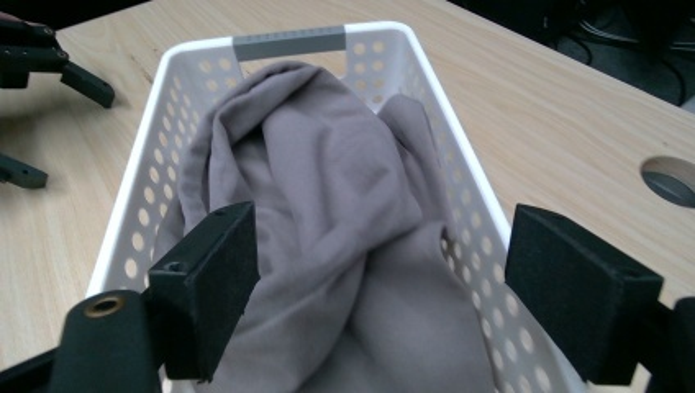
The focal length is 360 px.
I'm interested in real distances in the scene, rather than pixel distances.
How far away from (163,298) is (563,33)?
1.924 metres

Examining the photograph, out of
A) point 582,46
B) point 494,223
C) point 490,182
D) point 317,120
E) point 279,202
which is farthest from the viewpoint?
point 582,46

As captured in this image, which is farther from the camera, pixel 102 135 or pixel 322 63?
pixel 322 63

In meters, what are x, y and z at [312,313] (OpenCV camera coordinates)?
(-0.014, 0.049, 0.149)

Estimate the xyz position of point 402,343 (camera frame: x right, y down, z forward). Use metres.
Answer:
(0.026, 0.069, 0.167)

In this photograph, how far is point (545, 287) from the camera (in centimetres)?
8.3

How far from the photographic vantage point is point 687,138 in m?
0.281

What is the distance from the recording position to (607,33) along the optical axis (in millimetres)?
1503

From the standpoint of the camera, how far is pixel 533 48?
1.191ft

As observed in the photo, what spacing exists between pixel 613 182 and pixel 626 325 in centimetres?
24.2

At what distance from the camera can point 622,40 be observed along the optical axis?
147.0 centimetres

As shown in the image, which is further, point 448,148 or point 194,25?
point 194,25

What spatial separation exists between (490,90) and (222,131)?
0.810 feet

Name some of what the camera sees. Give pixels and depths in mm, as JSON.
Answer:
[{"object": "crumpled grey-brown cloth", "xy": [328, 213], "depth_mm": 174}, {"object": "white perforated basket", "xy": [289, 41], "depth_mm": 249}]

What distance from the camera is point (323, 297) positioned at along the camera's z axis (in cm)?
14.9

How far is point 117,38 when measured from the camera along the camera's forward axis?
1.311ft

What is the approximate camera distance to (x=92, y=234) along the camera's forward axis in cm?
24.5

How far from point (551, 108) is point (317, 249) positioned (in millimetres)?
264
